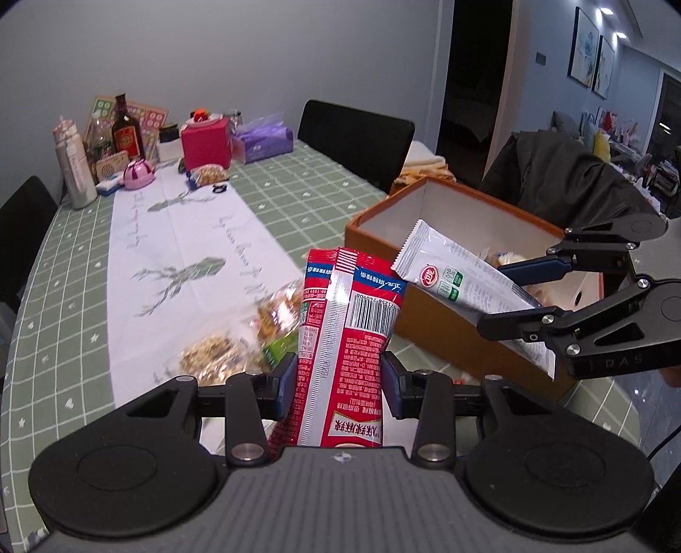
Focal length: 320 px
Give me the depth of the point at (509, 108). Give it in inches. 73.4 inches
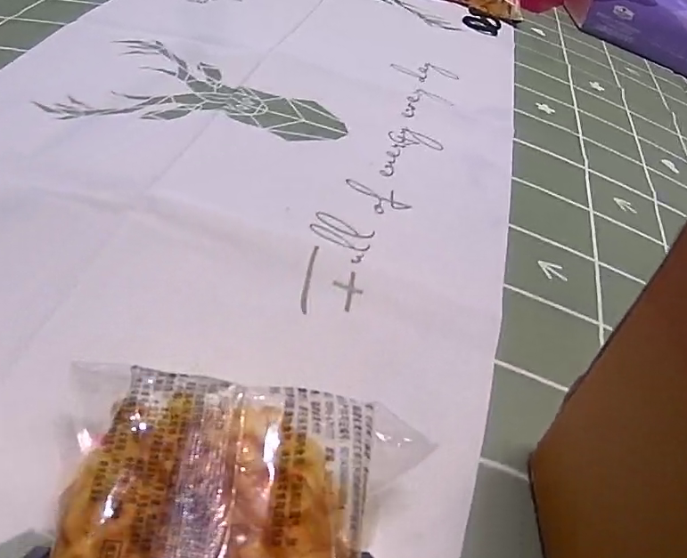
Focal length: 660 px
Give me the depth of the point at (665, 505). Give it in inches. 5.6 inches
